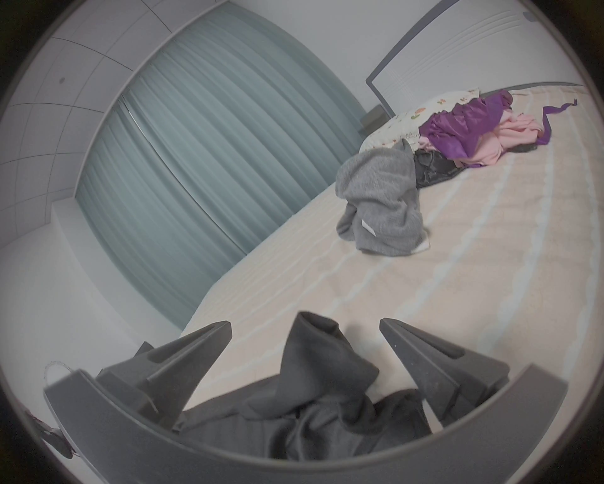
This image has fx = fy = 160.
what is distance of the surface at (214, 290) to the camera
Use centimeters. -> The camera is 101.5 cm from the surface at (214, 290).
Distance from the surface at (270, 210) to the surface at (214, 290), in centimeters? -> Around 78.4 cm, point to point.
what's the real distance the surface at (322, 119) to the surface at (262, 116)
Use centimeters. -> The distance is about 50.8 cm.
